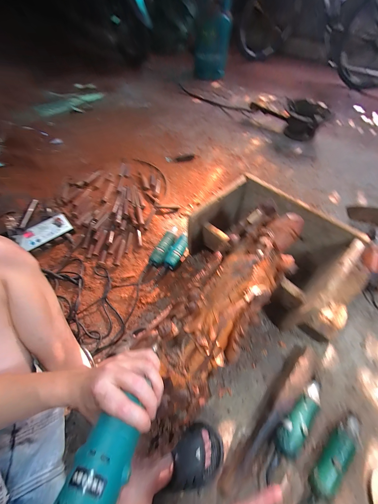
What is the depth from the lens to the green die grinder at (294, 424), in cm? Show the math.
Edges: (319, 386), (277, 450)
True size parallel to the image plane ~ 19.8 cm
Size in the image = sqrt((319 - 277)**2 + (450 - 386)**2) = 77 px
Focal length ~ 190 px
Depth = focal length * true size / size in the image = 190 * 19.8 / 77 = 48.9 cm
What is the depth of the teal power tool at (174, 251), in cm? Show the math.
Edges: (186, 234), (166, 268)
True size parallel to the image plane ~ 15.0 cm
Size in the image = sqrt((186 - 166)**2 + (268 - 234)**2) = 39 px
Depth = focal length * true size / size in the image = 190 * 15.0 / 39 = 73.1 cm
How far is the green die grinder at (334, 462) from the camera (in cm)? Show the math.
Edges: (356, 416), (316, 498)
True size parallel to the image plane ~ 21.7 cm
Size in the image = sqrt((356 - 316)**2 + (498 - 416)**2) = 91 px
Depth = focal length * true size / size in the image = 190 * 21.7 / 91 = 45.3 cm
